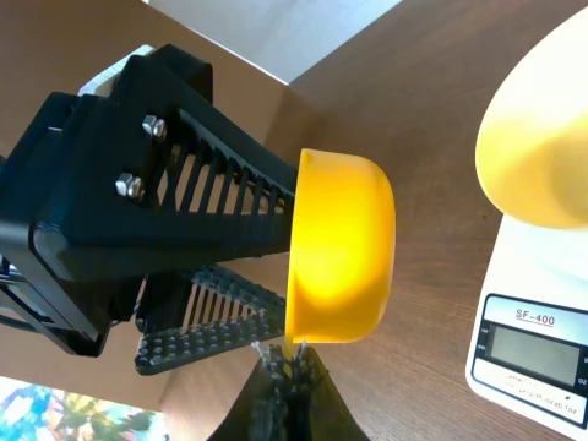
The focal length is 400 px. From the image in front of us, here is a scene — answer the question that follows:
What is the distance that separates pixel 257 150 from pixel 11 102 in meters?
0.861

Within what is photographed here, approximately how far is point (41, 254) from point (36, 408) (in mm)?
2020

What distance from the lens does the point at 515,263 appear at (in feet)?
0.800

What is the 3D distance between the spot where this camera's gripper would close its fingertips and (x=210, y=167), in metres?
0.064

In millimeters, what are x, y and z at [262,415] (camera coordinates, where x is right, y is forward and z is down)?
(-5, 62, 30)

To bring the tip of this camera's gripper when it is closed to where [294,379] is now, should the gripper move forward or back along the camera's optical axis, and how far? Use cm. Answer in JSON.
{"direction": "back", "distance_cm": 2.0}

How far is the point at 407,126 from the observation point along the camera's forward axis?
0.456 m

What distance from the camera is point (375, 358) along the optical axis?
0.350m

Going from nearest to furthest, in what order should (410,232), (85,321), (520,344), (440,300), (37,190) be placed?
(37,190)
(85,321)
(520,344)
(440,300)
(410,232)

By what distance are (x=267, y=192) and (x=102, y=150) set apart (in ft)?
0.160

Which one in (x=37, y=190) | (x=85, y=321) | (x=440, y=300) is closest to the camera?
(x=37, y=190)

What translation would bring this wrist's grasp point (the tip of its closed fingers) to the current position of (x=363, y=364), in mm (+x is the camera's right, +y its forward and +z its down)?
(63, 266, 96)

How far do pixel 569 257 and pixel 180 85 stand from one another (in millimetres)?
209

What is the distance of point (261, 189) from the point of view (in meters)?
0.123

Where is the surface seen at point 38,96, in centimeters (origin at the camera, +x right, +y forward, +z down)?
(-50.5, 78.1, -24.6)

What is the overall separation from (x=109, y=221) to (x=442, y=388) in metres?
0.267

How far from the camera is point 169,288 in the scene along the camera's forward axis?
0.653 feet

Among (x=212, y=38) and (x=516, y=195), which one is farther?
(x=212, y=38)

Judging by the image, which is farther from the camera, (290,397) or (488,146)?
(488,146)

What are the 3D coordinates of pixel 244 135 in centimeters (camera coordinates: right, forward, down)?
(-1.5, 12.2, -2.6)

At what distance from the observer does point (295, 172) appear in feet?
0.410

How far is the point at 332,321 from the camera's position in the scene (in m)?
0.107

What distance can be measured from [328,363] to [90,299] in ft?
1.057

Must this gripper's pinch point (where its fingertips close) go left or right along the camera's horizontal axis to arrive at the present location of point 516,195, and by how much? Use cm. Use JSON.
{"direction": "right", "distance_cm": 11.7}

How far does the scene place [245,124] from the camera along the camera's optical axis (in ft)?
3.078

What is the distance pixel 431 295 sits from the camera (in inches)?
12.74

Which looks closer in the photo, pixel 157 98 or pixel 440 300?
pixel 157 98
